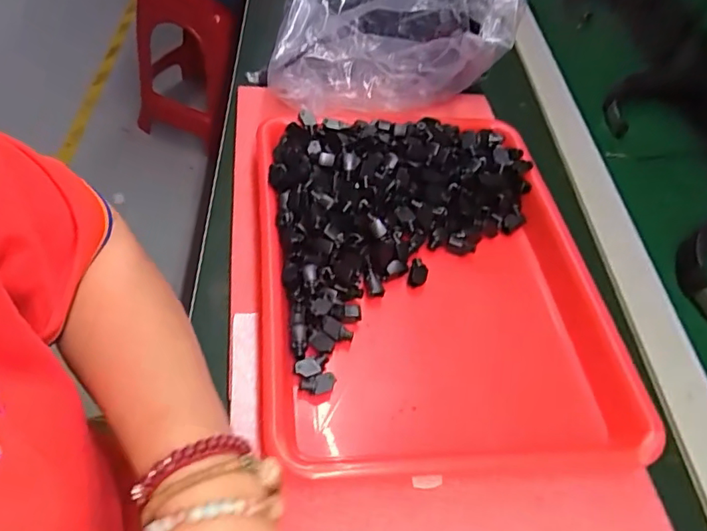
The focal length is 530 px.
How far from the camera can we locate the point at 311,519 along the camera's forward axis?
0.313 metres

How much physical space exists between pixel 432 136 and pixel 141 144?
132.3 cm

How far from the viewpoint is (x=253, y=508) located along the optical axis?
0.228m

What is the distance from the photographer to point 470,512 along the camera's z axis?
0.330m

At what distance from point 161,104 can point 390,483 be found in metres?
1.358

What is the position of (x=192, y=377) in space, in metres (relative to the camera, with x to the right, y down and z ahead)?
(-0.087, 0.060, 0.280)

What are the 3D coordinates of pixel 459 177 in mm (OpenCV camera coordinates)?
(90, -75, 468)

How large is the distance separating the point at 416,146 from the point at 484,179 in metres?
0.066

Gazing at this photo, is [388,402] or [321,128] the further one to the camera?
[321,128]

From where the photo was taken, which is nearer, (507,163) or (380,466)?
(380,466)

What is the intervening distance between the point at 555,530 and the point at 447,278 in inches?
7.46

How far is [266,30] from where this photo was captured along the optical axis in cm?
105.9

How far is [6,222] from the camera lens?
21.0 centimetres

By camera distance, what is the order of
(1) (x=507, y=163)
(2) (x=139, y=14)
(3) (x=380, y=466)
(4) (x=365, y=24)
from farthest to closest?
(2) (x=139, y=14), (4) (x=365, y=24), (1) (x=507, y=163), (3) (x=380, y=466)

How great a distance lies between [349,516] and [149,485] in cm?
13.6

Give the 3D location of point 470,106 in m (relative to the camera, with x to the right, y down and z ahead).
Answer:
(0.129, -0.178, 0.609)

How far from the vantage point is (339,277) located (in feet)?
1.307

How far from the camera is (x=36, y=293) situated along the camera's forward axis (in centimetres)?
23.6

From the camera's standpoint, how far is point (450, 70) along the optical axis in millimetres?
480

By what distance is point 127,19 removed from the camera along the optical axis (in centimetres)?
176.5

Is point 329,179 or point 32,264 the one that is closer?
point 32,264

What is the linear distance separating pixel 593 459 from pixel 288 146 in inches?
13.13

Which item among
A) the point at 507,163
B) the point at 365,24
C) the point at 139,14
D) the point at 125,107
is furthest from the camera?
the point at 125,107
